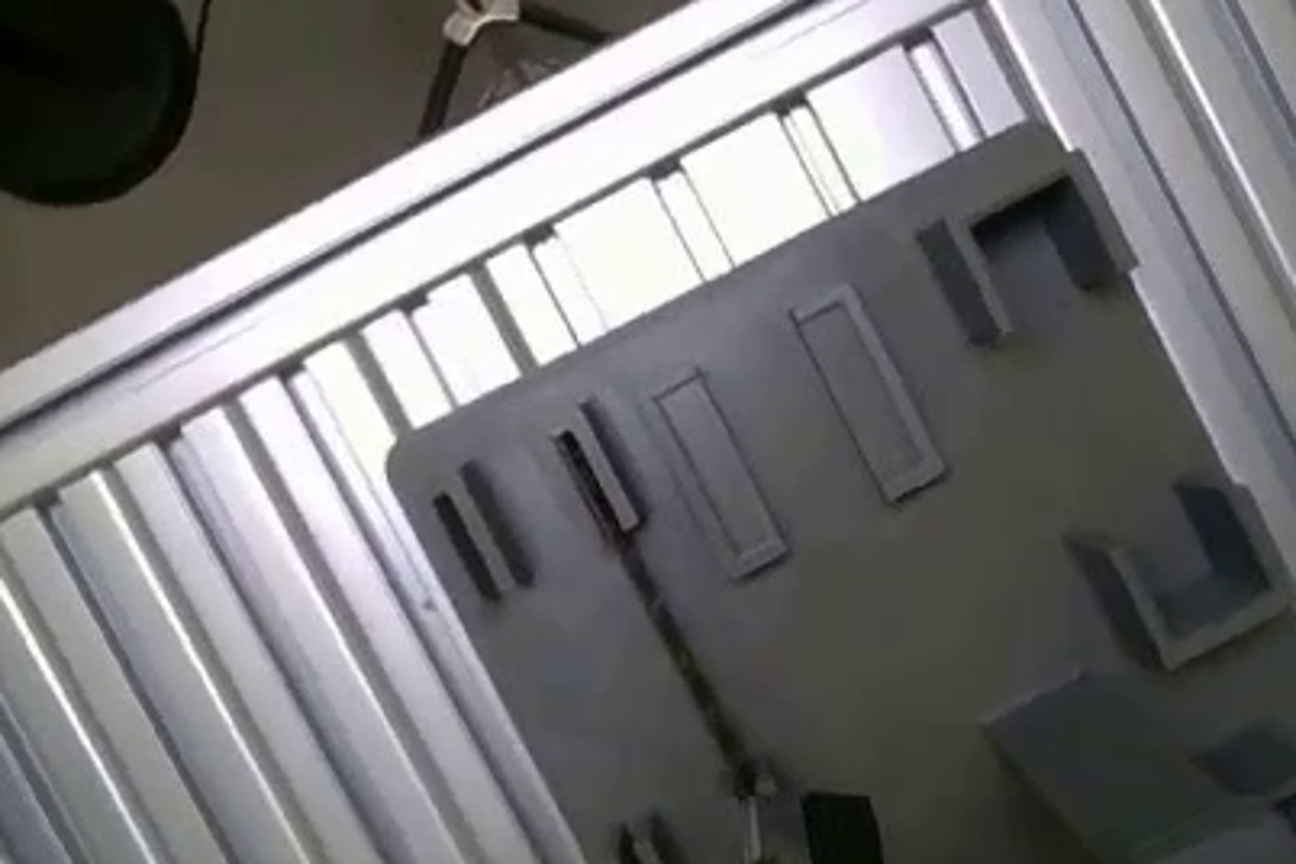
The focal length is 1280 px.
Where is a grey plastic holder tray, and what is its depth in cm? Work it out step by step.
Pixel: (907, 469)
Opposite edges: (584, 841), (1251, 503)
Span in the image = √((1251 - 584)² + (841 - 503)²) = 748 px
True span ≈ 19.8 cm
Depth = focal length · true span / span in the image = 1280 · 19.8 / 748 = 33.9 cm
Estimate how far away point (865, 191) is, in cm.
35.3
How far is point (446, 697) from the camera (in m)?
0.36
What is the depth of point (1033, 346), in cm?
34.8
